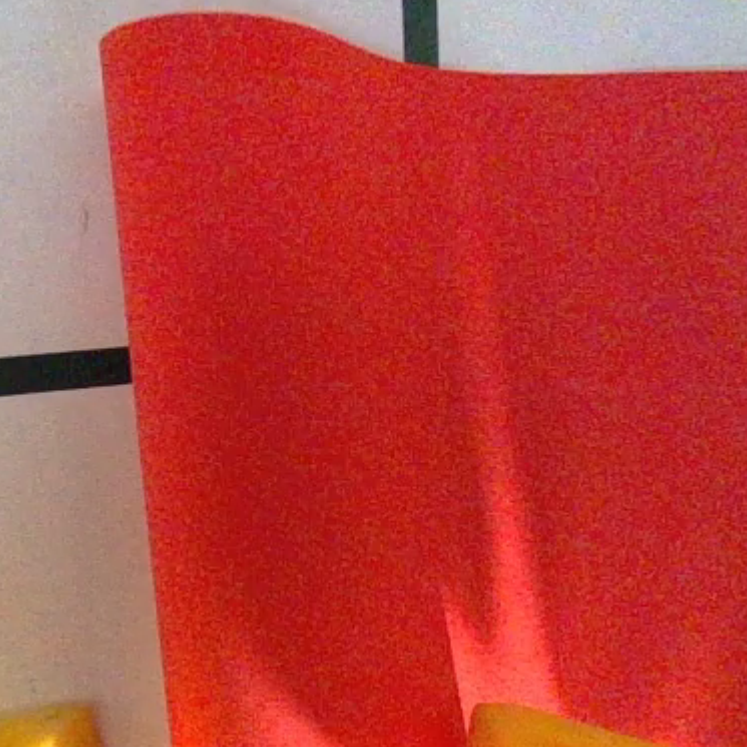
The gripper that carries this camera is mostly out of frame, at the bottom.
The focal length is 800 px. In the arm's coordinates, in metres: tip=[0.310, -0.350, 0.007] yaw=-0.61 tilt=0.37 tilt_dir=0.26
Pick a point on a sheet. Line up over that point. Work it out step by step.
Sheet: pixel (469, 407)
Going straight down, the gripper lands at: (276, 739)
Gap right in the picture: about 0.023 m
Gap up in the picture: about 0.038 m
Picture right, in the arm's axes = (cos(yaw), sin(yaw)) = (cos(-0.61), sin(-0.61)) = (0.820, -0.573)
Picture up, in the arm's axes = (-sin(yaw), cos(yaw)) = (0.573, 0.820)
Move = gap right * picture right + gap up * picture up = 0.023 * (0.820, -0.573) + 0.038 * (0.573, 0.820) = (0.041, 0.018) m
New position = tip + move = (0.310, -0.350) + (0.041, 0.018) = (0.351, -0.332) m
Length of the move = sqrt(0.041^2 + 0.018^2) = 0.045 m
Lined up to begin with (within 0.02 m)? 0.045 >= 0.02, so no
